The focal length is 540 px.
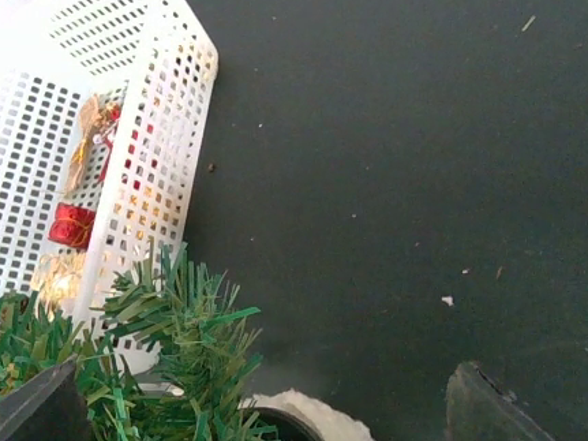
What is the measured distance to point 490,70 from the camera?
316 mm

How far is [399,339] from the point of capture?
0.992 feet

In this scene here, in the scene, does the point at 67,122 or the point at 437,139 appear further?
the point at 67,122

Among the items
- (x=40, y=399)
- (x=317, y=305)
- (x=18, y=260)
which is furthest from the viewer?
(x=18, y=260)

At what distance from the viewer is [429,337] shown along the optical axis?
29.3 centimetres

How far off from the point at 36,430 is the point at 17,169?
19.24 inches

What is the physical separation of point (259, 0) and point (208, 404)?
0.39 metres

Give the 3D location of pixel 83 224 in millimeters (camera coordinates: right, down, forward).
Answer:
(-188, 4, 464)

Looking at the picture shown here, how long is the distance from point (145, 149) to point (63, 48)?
24.5 cm

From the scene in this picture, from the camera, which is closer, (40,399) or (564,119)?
(40,399)

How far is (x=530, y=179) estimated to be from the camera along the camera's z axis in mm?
287

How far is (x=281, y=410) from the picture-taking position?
256mm

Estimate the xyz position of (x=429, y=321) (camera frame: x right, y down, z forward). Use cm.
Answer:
(7.2, 5.4, 29.6)

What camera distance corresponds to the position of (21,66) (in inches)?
19.42

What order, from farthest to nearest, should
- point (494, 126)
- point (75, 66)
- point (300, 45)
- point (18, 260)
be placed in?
point (75, 66) → point (18, 260) → point (300, 45) → point (494, 126)

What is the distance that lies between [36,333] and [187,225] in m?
0.30

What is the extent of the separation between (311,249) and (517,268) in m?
0.13

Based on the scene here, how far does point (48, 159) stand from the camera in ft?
1.70

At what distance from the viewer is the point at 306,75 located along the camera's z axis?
1.309 feet

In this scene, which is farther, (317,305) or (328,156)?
(328,156)

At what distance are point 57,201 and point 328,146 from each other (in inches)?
12.14

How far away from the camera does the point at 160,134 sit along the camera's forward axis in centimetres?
37.5

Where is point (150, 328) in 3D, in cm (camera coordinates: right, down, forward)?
(-4.5, 3.3, 16.4)
